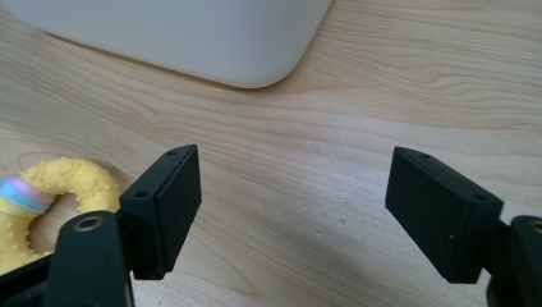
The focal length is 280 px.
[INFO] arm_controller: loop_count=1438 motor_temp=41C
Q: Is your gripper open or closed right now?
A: open
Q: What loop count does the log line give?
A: 1438
Q: Judging from the image, how far is point (492,182) from point (45,137) (cm)? Tell me briefly.
A: The distance from point (492,182) to point (45,137) is 26.7 cm.
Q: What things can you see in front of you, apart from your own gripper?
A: yellow bumpy ring, white container, wooden surface
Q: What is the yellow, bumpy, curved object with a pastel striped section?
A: It looks like a ring-shaped chew toy or teether.
